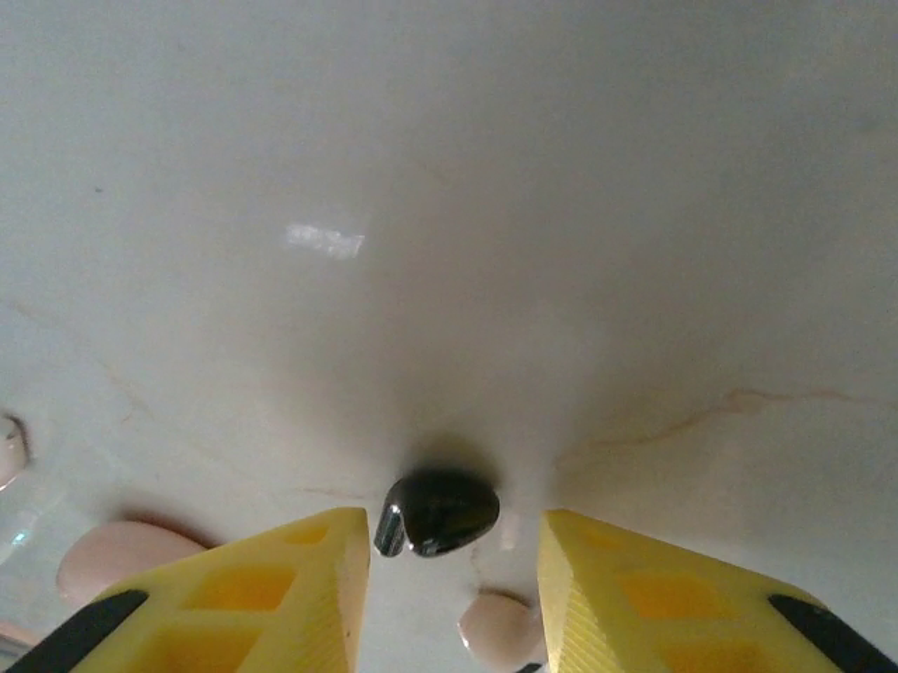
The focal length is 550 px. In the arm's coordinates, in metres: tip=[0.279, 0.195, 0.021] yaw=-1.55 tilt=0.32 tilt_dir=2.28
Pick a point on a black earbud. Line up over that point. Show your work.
Black earbud: at (437, 512)
Going straight down, the gripper lands at: (454, 533)
Offset right in the picture ~ -0.003 m
Offset up in the picture ~ 0.006 m
Picture right, in the arm's axes = (cos(yaw), sin(yaw)) = (cos(-1.55), sin(-1.55)) = (0.021, -1.000)
Picture up, in the arm's axes = (-sin(yaw), cos(yaw)) = (1.000, 0.021)
Move = offset right * picture right + offset up * picture up = -0.003 * (0.021, -1.000) + 0.006 * (1.000, 0.021) = (0.006, 0.003) m
Target = tip + move = (0.279, 0.195) + (0.006, 0.003) = (0.285, 0.198) m
Length of the move = sqrt(0.006**2 + 0.003**2) = 0.007 m
Lined up already (within 0.02 m)? 0.007 < 0.02, so yes
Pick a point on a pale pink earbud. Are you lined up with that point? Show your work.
Pale pink earbud: at (504, 628)
Going straight down, the gripper lands at: (454, 533)
Offset right in the picture ~ 0.010 m
Offset up in the picture ~ -0.032 m
Picture right, in the arm's axes = (cos(yaw), sin(yaw)) = (cos(-1.55), sin(-1.55)) = (0.021, -1.000)
Picture up, in the arm's axes = (-sin(yaw), cos(yaw)) = (1.000, 0.021)
Move = offset right * picture right + offset up * picture up = 0.010 * (0.021, -1.000) + (-0.032) * (1.000, 0.021) = (-0.032, -0.011) m
Target = tip + move = (0.279, 0.195) + (-0.032, -0.011) = (0.247, 0.184) m
Length of the move = sqrt((-0.032)**2 + (-0.011)**2) = 0.034 m
Lined up (within 0.02 m)? 0.034 >= 0.02, so no
